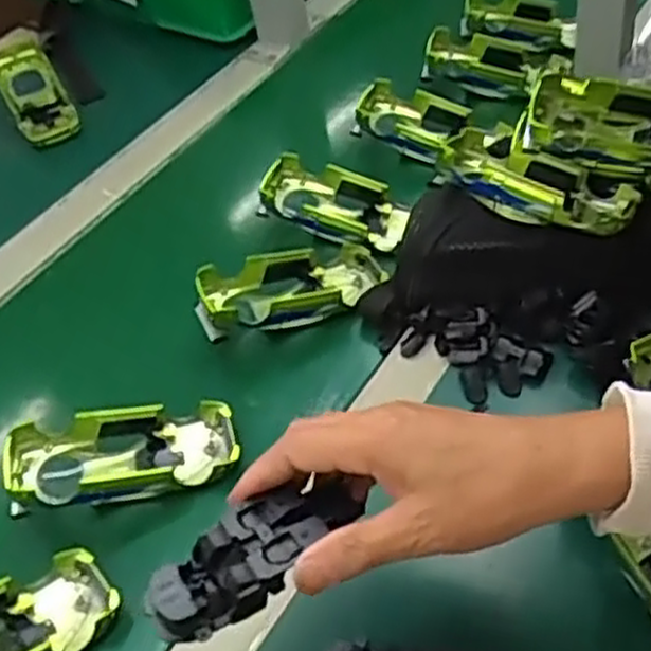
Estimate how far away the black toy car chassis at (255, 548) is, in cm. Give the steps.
Opposite edges: (162, 636), (348, 477)
Physical span ≈ 10.9 cm
Span in the image = √((348 - 162)² + (636 - 477)²) = 245 px
Focal length ≈ 840 px
Distance = focal length × physical span / span in the image = 840 × 10.9 / 245 = 37.4 cm
